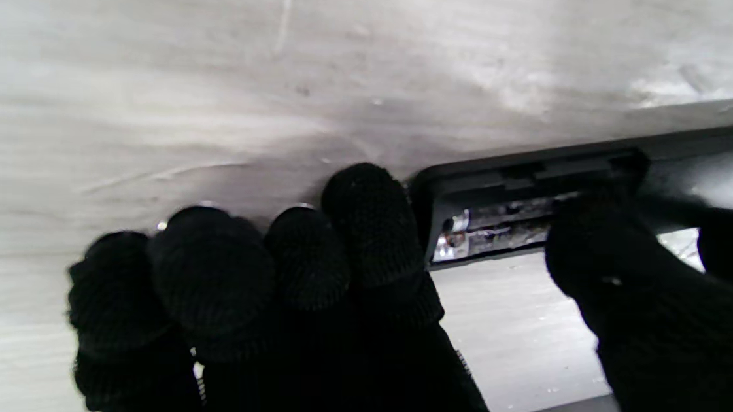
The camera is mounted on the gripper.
Find the distance between the point at (263, 157) and the camera. (Unit: centimetres)
7.3 cm
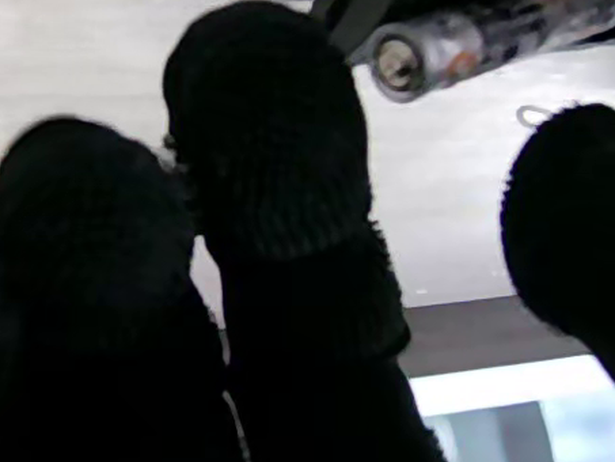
Find the distance between the point at (496, 173) and the camera. (Unit: centimetres)
23.7 cm
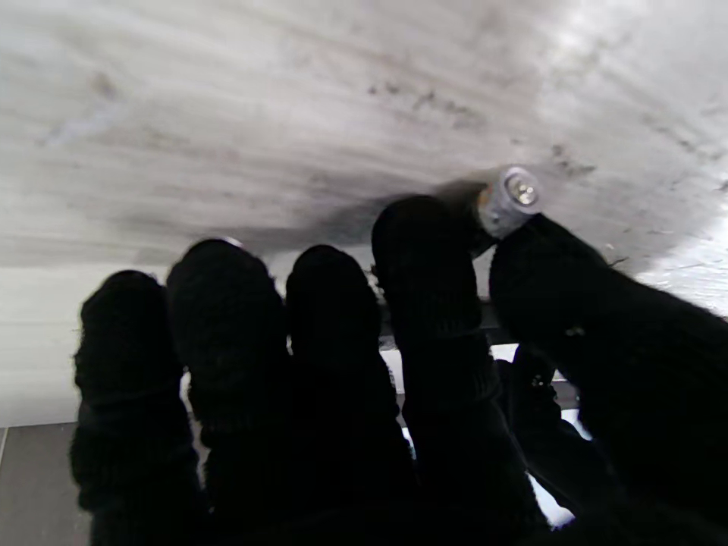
Find the distance between the point at (501, 227) and the camera. (Unit: centimetres)
7.9 cm
